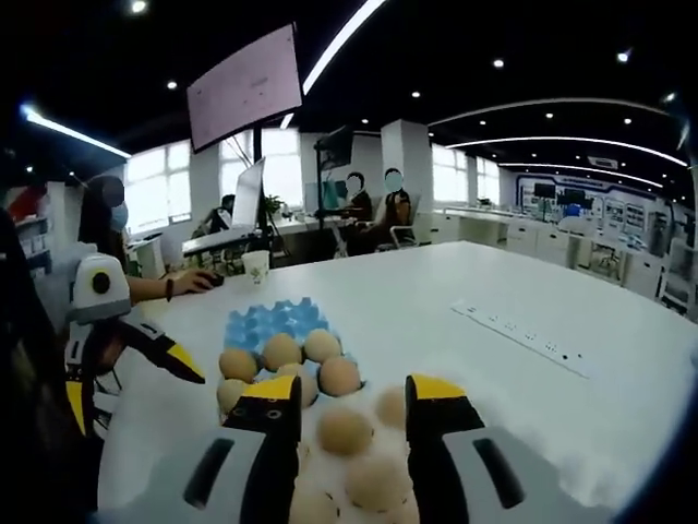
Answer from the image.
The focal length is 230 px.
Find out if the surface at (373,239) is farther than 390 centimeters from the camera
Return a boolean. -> false
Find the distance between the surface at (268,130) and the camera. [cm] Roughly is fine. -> Looks like 384 centimeters.
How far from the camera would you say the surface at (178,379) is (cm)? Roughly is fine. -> Somewhere near 21 centimeters.
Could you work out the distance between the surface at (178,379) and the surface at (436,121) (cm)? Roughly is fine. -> That's roughly 506 centimeters.
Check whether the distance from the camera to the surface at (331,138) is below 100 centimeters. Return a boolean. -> false
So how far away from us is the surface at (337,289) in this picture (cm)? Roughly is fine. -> Around 51 centimeters.
